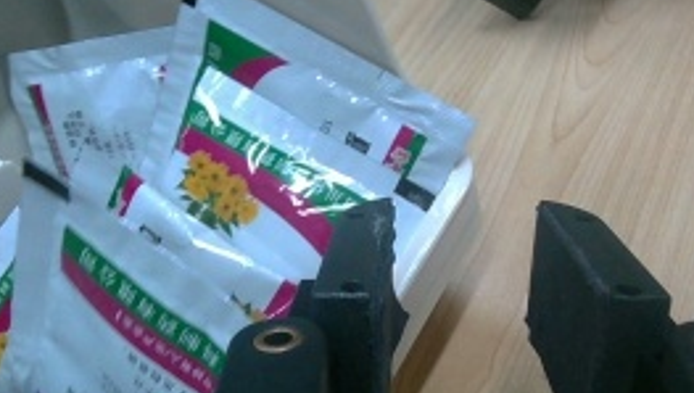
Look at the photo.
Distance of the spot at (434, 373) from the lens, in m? Approximately 0.172 m
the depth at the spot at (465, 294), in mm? Approximately 187 mm
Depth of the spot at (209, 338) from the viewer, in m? Approximately 0.108 m
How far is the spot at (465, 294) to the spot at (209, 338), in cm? Approximately 10.2 cm
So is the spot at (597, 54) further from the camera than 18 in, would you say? No
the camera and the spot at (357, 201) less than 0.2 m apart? Yes
